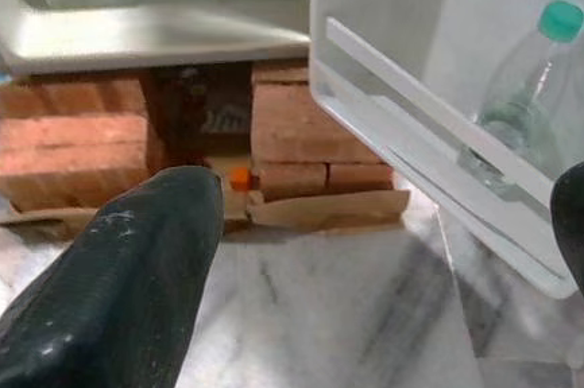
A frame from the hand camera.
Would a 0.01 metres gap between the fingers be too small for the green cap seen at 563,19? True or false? true
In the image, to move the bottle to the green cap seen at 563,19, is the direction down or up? up
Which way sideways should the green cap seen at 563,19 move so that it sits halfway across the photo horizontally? left
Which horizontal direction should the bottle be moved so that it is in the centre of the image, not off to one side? left
